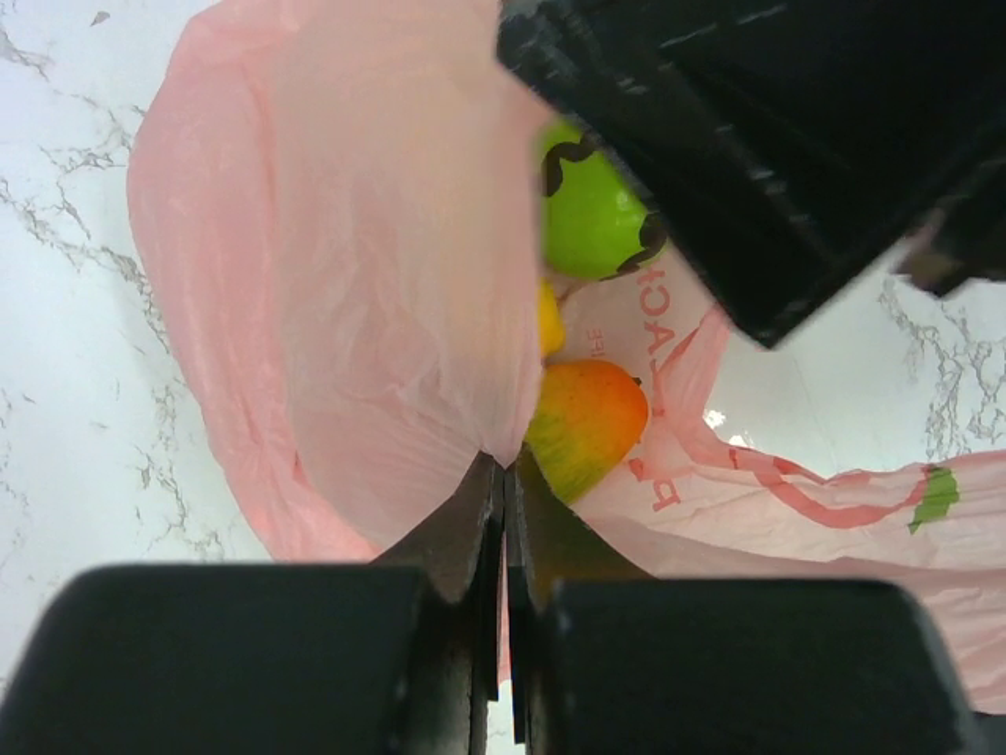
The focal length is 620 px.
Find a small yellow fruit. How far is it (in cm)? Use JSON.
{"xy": [554, 345], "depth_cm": 30.9}
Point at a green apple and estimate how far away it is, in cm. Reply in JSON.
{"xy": [602, 235], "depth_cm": 26.6}
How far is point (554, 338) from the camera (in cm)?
30.5
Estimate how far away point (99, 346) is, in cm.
35.5
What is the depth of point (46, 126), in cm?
35.3
